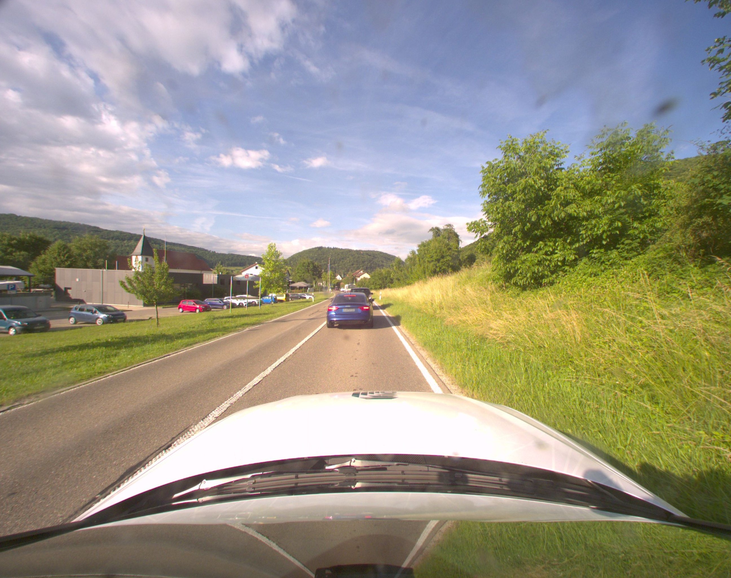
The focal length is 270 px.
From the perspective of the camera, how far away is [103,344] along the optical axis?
953cm

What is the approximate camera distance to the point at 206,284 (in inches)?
2082

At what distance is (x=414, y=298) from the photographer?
19354mm

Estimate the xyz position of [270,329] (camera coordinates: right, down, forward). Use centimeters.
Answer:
(-380, 159, 1043)

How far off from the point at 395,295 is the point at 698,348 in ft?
86.4

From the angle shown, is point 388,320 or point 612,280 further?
point 388,320

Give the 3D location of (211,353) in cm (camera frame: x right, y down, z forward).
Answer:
(-386, 157, 661)

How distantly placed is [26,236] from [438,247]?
293 ft

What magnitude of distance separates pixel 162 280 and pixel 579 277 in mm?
19975

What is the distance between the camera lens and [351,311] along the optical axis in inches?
392

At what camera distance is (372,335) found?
9.04m

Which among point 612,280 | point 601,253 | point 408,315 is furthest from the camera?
point 408,315

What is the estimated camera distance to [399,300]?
80.4 feet

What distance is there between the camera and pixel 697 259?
634 cm

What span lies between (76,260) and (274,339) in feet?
234

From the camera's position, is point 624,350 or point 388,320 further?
point 388,320

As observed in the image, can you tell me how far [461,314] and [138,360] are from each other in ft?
30.9

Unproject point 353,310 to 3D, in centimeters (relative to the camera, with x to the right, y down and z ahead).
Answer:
(-62, 85, 999)

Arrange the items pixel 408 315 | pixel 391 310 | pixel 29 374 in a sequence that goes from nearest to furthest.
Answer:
pixel 29 374 < pixel 408 315 < pixel 391 310

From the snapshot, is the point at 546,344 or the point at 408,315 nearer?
the point at 546,344

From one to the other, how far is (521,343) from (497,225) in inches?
298

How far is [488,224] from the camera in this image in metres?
13.9

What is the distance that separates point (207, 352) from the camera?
21.9ft
